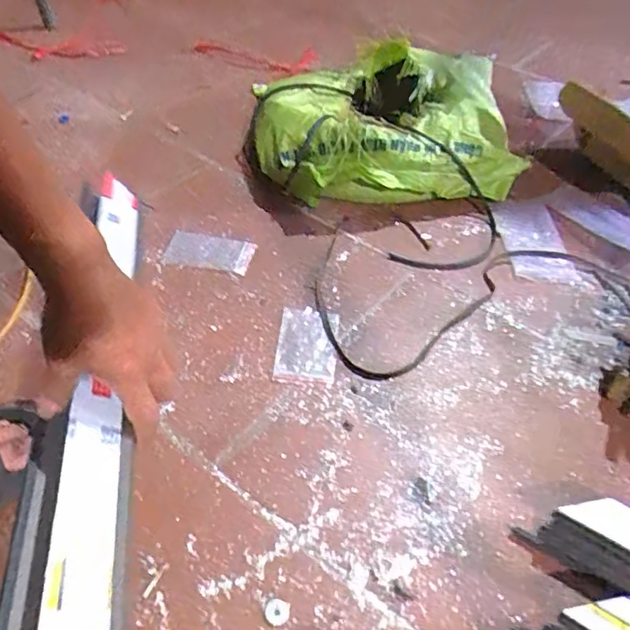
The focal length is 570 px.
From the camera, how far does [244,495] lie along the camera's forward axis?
54.9cm

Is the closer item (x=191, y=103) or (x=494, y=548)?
(x=494, y=548)

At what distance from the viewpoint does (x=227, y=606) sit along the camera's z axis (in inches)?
18.84

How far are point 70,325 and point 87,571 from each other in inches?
6.70

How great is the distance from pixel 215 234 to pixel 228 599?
49.7cm

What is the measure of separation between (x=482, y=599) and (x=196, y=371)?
1.209 feet

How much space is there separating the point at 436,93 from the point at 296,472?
0.69 meters

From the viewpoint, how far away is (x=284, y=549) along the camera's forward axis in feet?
1.69

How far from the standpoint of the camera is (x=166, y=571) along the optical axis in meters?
0.49

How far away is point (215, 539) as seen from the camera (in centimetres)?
51.7

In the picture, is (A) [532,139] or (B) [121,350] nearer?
(B) [121,350]

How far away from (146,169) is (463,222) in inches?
20.73

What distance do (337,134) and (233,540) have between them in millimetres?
584

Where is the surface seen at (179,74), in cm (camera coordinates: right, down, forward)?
(-29.3, -52.1, 123.0)

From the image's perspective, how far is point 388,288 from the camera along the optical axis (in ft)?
2.52

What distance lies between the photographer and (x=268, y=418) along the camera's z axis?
61.3cm

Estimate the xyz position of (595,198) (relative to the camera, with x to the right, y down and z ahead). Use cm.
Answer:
(46.7, -19.4, 94.7)

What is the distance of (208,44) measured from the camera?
1256 millimetres

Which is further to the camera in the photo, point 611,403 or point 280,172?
point 280,172

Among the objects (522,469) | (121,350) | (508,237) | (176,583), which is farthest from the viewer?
(508,237)

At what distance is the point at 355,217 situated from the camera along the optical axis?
85.7cm

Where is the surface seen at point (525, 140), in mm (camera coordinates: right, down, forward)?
(418, -345, 1127)

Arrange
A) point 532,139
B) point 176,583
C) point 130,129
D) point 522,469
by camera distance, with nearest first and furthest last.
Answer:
point 176,583 < point 522,469 < point 130,129 < point 532,139
